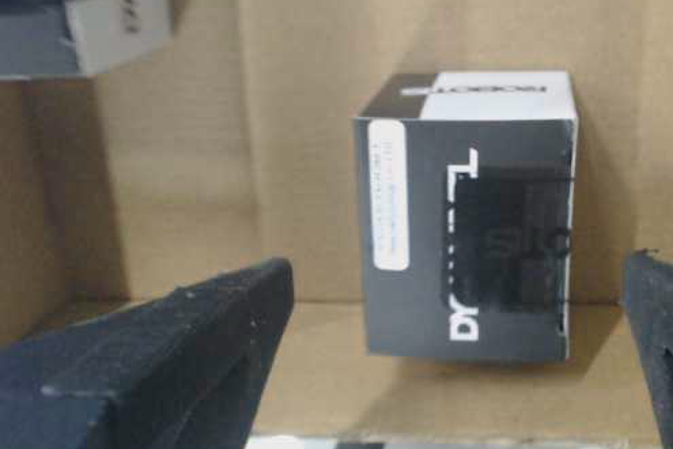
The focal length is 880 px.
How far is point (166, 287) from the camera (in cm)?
27.0
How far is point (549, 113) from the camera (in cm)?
18.7
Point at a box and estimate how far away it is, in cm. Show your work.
Location: (469, 215)
Edge pixels: (359, 217), (573, 217)
Span in the image = 573 - 359 = 214 px
Actual span ≈ 4.7 cm
Depth = focal length × actual span / span in the image = 880 × 4.7 / 214 = 19.3 cm
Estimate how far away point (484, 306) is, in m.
0.20
